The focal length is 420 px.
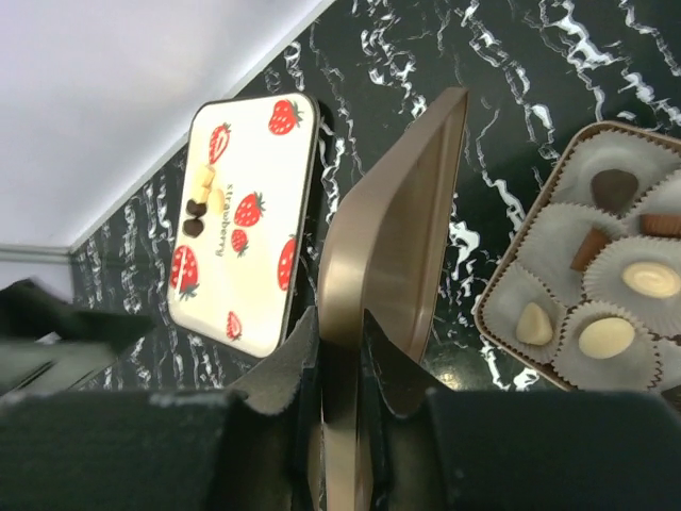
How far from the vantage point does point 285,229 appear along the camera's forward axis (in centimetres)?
54.2

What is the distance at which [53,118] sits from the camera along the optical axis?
0.608m

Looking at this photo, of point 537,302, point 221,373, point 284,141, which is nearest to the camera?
point 537,302

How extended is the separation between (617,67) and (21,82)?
68.1cm

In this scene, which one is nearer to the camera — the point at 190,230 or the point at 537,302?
the point at 537,302

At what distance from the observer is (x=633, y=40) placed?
13.30 inches

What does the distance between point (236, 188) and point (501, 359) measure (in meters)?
0.424

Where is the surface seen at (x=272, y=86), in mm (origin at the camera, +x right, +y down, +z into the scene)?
(-101, -243, 582)

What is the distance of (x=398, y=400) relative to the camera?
0.039m

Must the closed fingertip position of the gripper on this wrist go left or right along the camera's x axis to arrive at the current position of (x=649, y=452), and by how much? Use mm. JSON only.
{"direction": "right", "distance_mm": 24}

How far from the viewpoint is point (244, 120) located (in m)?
0.606

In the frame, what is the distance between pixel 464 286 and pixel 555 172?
0.450 ft

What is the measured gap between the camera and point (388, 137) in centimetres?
46.7

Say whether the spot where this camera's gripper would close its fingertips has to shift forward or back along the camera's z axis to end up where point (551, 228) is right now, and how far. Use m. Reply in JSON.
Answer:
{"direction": "forward", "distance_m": 0.198}

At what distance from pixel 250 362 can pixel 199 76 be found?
0.425 meters

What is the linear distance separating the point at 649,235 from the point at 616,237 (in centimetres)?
2.1

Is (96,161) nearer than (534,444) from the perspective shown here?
No

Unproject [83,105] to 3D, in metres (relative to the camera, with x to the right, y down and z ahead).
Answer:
(-0.381, -0.225, 0.601)

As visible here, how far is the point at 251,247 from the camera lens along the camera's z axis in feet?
1.901

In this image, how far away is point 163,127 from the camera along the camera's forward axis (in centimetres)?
69.1

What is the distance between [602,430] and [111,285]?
0.921 m

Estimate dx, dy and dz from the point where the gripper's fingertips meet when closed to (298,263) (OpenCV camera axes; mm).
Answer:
(-56, -15, 368)

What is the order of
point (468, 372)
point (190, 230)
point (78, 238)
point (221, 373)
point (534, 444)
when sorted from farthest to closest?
point (78, 238)
point (190, 230)
point (221, 373)
point (468, 372)
point (534, 444)

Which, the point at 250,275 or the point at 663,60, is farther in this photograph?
the point at 250,275

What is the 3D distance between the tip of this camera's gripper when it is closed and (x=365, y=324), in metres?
0.032

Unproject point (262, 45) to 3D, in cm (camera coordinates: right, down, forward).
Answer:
(-11.8, -30.6, 59.0)

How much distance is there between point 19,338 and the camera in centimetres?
32.8
